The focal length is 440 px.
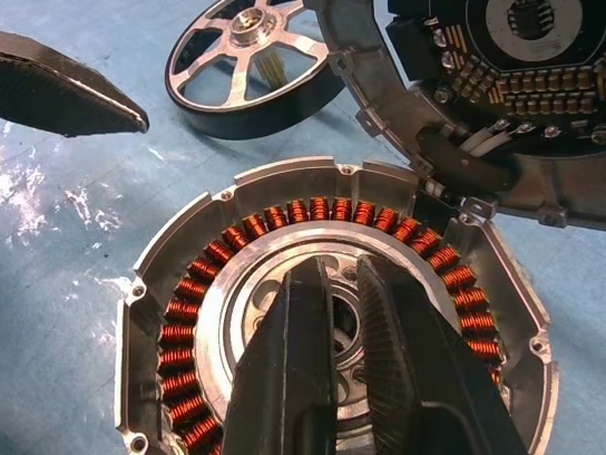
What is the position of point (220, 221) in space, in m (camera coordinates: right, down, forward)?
(-0.023, -0.002, 0.123)

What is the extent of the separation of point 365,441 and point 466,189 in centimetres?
6.3

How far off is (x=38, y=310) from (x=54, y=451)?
4.5cm

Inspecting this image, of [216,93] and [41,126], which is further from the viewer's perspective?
[216,93]

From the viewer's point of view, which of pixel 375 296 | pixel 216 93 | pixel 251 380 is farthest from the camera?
pixel 216 93

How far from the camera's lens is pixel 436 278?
4.34 inches

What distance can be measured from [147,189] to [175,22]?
0.119 metres

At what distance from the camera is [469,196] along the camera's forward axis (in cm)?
11.0

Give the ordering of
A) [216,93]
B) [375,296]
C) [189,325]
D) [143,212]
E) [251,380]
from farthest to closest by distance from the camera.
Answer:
1. [216,93]
2. [143,212]
3. [189,325]
4. [375,296]
5. [251,380]

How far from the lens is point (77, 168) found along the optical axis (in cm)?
17.5

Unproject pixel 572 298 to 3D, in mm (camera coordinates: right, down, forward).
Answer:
(83, 22, 136)

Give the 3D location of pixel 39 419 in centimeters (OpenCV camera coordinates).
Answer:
(-7.4, 5.4, 12.0)

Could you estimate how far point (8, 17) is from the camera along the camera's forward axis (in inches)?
9.86

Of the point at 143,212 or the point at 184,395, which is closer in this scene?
the point at 184,395

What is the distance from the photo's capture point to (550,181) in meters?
0.092

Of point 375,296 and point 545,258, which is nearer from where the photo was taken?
point 375,296

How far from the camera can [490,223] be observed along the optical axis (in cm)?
11.0

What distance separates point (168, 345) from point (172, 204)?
0.228ft

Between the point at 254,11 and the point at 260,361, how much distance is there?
15.5 centimetres

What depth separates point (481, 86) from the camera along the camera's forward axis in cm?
9.1

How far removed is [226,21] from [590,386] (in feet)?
0.614

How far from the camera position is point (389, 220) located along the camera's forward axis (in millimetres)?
121

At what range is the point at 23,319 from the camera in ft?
0.450
